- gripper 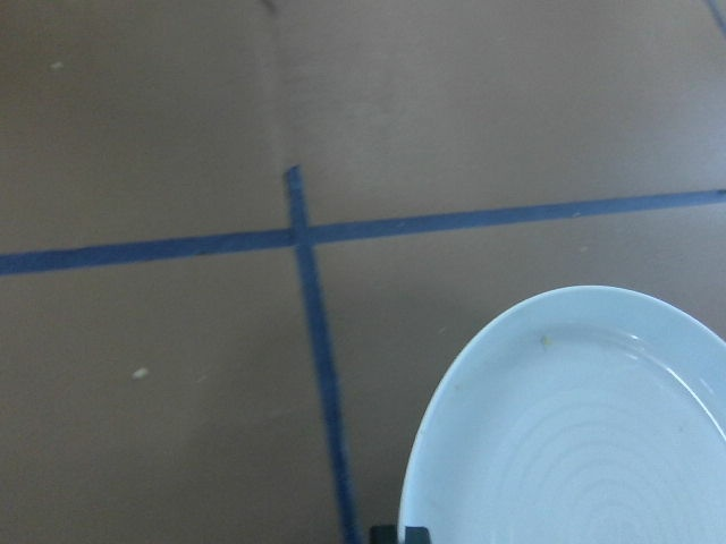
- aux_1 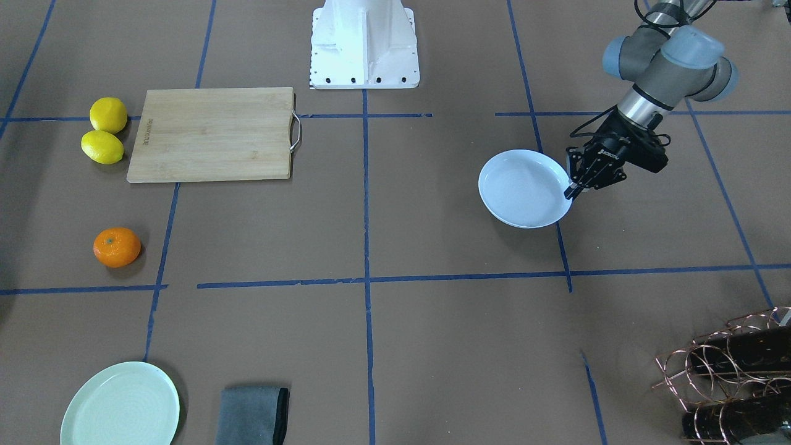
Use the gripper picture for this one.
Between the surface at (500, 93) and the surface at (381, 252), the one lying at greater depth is the surface at (500, 93).
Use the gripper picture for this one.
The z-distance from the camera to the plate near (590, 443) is 22 cm.
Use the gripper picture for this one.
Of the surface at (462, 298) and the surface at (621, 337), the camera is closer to the surface at (621, 337).
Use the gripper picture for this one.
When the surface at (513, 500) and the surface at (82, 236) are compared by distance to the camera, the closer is the surface at (513, 500).
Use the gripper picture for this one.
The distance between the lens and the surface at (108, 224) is 25 cm.
